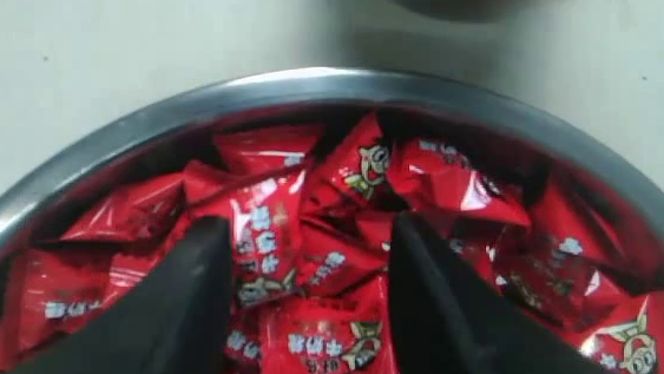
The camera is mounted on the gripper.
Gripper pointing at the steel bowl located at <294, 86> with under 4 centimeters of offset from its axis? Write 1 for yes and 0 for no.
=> 1
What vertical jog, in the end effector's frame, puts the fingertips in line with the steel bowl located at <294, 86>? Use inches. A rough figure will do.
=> up 1
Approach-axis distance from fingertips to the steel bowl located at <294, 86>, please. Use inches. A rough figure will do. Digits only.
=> 1
